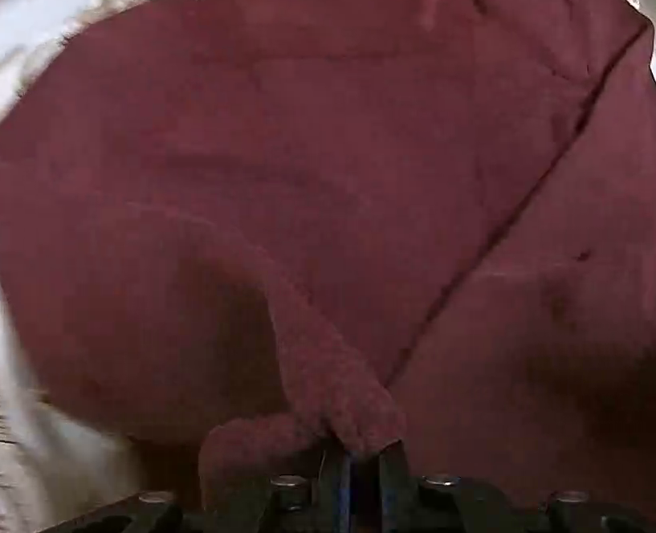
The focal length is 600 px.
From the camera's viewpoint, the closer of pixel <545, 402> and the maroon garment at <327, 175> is pixel <545, 402>.
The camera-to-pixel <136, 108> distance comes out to 33.7cm.
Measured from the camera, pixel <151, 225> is 29.3cm away.
